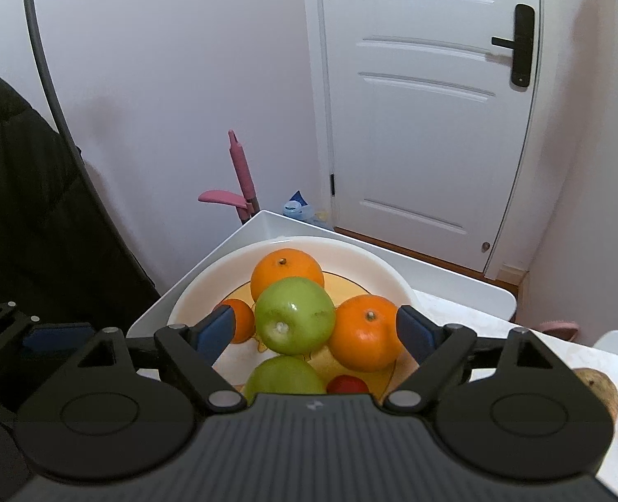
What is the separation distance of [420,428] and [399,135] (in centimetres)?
116.9

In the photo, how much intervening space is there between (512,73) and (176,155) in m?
1.024

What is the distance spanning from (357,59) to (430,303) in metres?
1.016

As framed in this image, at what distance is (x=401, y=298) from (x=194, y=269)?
7.21 inches

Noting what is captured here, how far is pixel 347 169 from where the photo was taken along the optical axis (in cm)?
130.5

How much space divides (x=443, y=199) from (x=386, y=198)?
0.255m

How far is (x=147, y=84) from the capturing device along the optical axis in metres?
0.556

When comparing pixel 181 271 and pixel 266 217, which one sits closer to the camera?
pixel 266 217

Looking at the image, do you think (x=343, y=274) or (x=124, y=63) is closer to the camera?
(x=343, y=274)

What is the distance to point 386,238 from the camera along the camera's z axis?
143.6 cm

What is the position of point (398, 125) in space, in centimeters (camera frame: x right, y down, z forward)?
(33.4, -46.5, 104.4)

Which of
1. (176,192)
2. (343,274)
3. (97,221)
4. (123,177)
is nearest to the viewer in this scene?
(343,274)

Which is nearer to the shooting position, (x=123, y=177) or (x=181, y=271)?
(x=123, y=177)

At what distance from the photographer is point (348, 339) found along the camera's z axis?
0.672 feet

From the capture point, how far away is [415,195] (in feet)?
3.929

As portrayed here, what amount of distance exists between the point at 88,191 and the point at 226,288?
0.968 feet

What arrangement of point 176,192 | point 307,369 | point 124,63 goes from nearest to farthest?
point 307,369 → point 124,63 → point 176,192

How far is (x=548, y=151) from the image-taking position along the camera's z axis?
761 mm

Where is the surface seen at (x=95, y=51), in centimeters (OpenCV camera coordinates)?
(-44.2, -40.0, 41.0)

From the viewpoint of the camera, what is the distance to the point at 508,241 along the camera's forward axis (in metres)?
1.068

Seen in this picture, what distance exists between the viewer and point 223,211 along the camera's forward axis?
942mm

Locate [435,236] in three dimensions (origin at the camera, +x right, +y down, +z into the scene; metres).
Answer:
(0.557, -0.059, 1.269)

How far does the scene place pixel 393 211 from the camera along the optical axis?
1.310m
